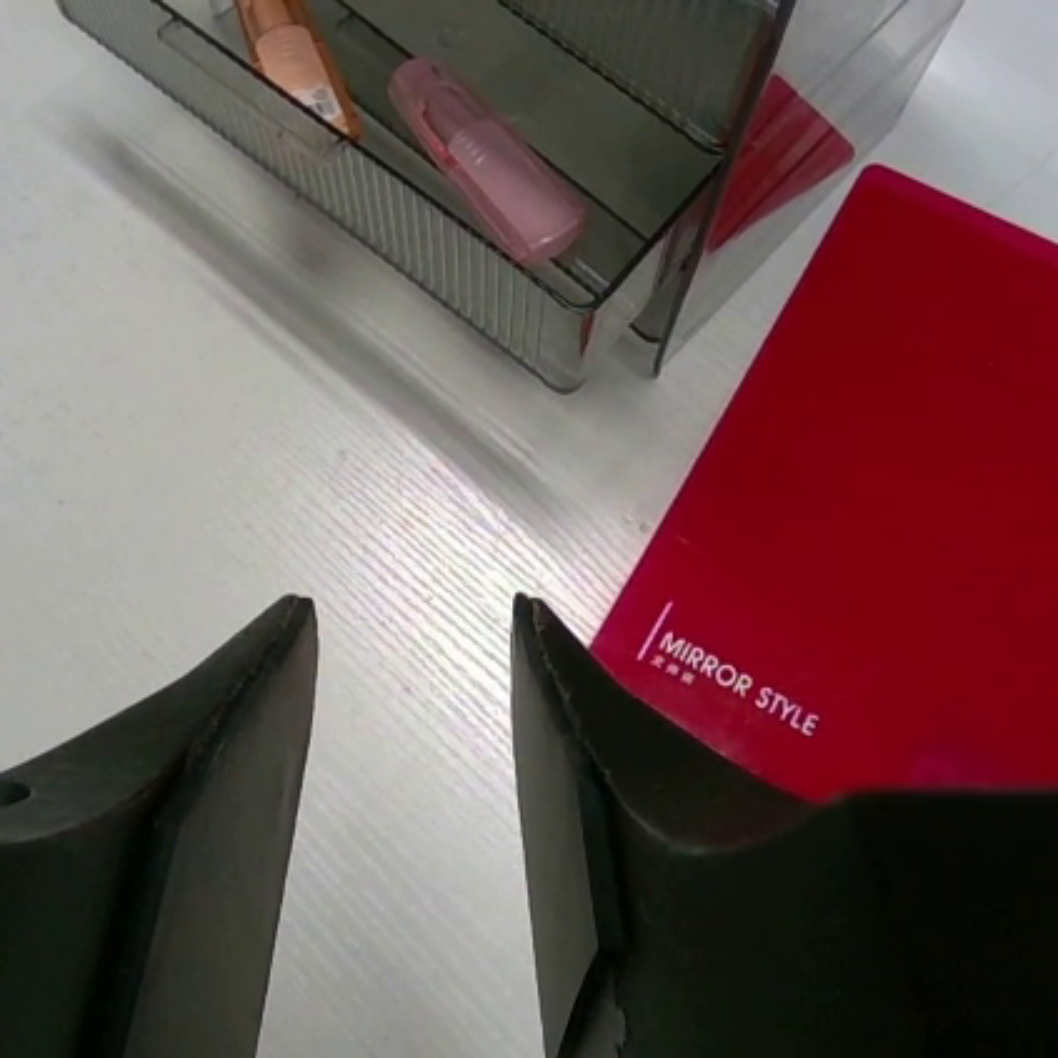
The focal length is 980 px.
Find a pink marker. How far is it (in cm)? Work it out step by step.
Position in the image: (521, 198)
Edge pixels: (457, 184), (512, 129)
Apparent size = √((512 − 457)² + (184 − 129)²) = 78 px
True size ≈ 2.6 cm
Depth = focal length × true size ÷ apparent size = 980 × 2.6 ÷ 78 = 32.7 cm
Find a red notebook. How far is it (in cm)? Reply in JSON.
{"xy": [949, 559], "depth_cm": 32.2}
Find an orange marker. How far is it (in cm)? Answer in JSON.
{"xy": [293, 58], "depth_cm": 31.9}
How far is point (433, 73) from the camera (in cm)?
32.1
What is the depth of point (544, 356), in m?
0.284
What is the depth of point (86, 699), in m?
0.321
